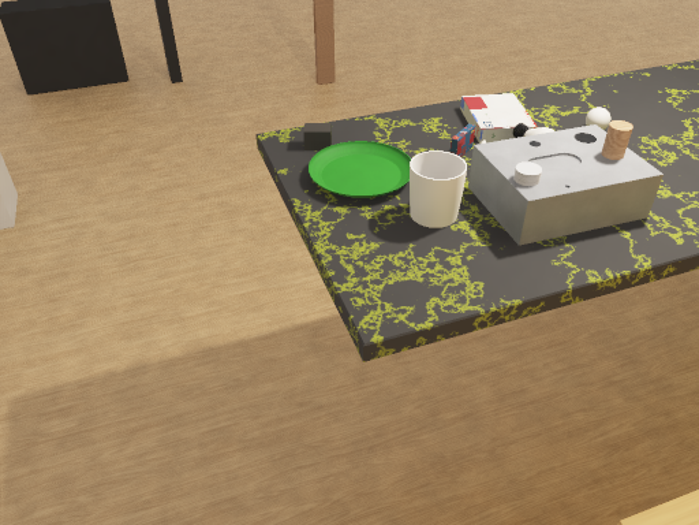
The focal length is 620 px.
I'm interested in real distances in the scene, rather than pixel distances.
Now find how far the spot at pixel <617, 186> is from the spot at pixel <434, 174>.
0.240 metres
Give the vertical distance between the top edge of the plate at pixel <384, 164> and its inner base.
0.013 metres
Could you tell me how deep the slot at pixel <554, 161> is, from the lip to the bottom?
0.004 metres
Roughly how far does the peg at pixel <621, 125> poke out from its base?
0.044 metres
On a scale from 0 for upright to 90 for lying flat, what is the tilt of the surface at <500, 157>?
90 deg
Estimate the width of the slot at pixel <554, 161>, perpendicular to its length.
0.037 metres
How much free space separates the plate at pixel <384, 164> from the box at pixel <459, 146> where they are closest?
0.068 metres
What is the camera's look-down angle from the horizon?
39 deg
